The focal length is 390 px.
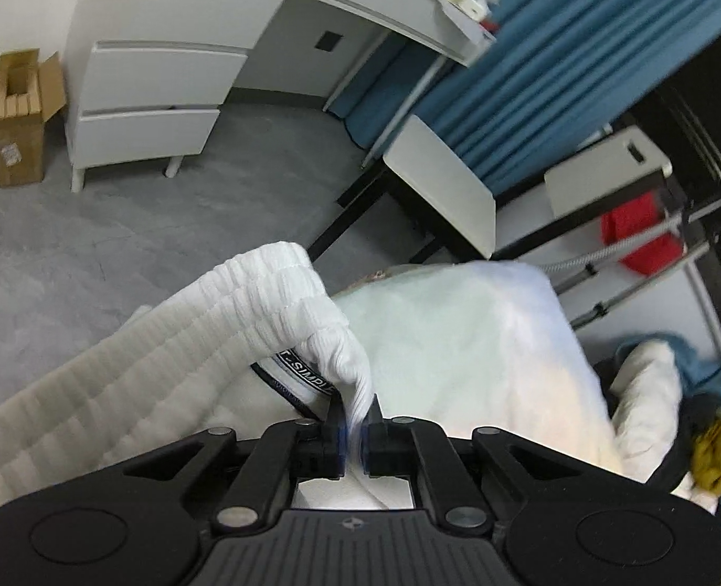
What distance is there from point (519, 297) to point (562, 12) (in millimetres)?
1407

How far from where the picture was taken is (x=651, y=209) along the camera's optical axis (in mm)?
973

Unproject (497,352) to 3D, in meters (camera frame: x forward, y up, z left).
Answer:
(0.325, -0.051, -0.119)

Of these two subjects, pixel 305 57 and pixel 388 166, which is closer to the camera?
pixel 388 166

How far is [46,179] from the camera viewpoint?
2.661 feet

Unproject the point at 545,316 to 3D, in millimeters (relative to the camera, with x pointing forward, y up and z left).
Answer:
(412, -25, -210)

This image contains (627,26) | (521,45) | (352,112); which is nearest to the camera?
(627,26)

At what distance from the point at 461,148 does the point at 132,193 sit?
4.029 feet

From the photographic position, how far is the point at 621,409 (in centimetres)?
87.0

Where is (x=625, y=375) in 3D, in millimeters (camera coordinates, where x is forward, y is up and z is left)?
(979, -240, -805)

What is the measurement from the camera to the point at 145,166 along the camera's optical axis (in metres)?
1.034

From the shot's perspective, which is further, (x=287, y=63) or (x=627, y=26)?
(x=287, y=63)

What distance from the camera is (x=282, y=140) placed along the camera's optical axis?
1.463 meters

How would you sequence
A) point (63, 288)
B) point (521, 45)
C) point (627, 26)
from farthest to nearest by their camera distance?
point (521, 45)
point (627, 26)
point (63, 288)

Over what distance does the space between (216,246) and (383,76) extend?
1.102 meters

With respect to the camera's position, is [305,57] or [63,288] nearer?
[63,288]

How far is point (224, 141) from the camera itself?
4.187 ft

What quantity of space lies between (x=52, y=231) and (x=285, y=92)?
3.665 feet

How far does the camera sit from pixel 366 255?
1432 millimetres

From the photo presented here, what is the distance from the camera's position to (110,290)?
2.683 feet

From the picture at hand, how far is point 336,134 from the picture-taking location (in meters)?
1.711

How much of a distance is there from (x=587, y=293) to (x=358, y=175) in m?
1.042

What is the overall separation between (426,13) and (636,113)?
3.008ft
